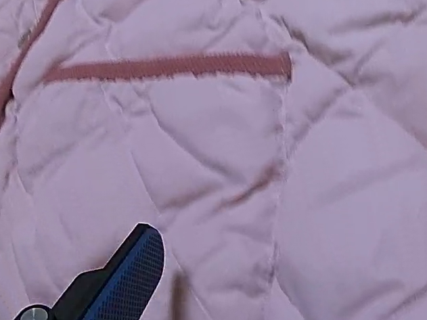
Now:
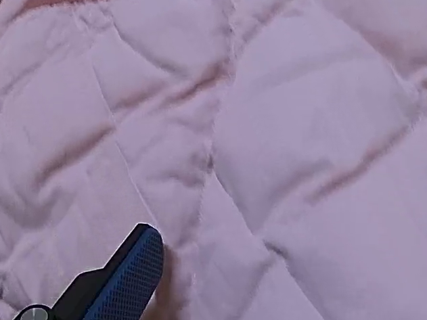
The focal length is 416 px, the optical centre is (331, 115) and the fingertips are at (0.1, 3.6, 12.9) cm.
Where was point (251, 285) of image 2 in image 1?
out of view
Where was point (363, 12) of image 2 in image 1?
[417, 114]
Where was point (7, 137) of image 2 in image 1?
[41, 226]
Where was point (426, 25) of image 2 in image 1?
out of view
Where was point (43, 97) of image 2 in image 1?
[80, 186]
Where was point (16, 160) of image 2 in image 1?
[54, 253]
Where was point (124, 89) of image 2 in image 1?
[172, 187]
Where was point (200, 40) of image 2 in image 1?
[252, 140]
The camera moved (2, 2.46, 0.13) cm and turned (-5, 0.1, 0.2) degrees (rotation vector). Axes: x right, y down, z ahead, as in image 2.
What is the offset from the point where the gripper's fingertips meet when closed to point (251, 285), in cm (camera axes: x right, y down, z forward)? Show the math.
In image 1: out of view, so can't triangulate
Depth by eye ≈ 10.3 cm
Right of the camera ≈ -2.1 cm
Down from the camera ≈ 4.5 cm
Offset = (right, down, depth) - fingertips = (-2.1, 4.5, 10.3) - (0.1, 3.6, 12.9) = (-2.2, 0.9, -2.6) cm
Would the fingertips close on that exact spot? maybe
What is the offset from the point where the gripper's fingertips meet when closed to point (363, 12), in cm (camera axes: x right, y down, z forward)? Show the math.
In image 1: (417, 114)
Lens distortion: small
Without the rotation = (417, 114) rotated by (5, -0.1, -0.2) degrees = (417, 77)
Shift in y = 77 - 12 = 65 px
Pixels from centre = 77 - 115 = -38 px
Depth = (focal length × move down - pixels from centre × move ahead) / shift = (416 × 2.46 - (-38) × 0.13) / 65 = (1023.36 - (-4.94)) / 65 = 1028.3 / 65 = 15.8 cm
Right of the camera = (x - centre x) × depth / focal length = (363 - 331) × 15.8 / 416 = 1.2 cm
Down from the camera = (y - centre y) × depth / focal length = (12 - 115) × 15.8 / 416 = -3.9 cm
Offset = (right, down, depth) - fingertips = (1.2, -3.9, 15.8) - (0.1, 3.6, 12.9) = (1.1, -7.5, 2.9) cm
Would the fingertips close on that exact spot? no
